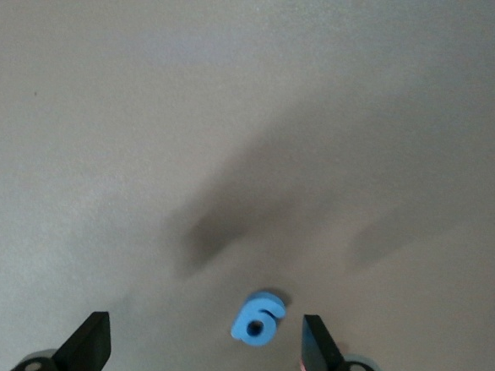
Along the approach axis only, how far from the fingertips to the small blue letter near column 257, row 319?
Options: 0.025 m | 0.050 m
0.025 m

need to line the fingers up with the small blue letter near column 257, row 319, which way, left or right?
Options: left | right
right

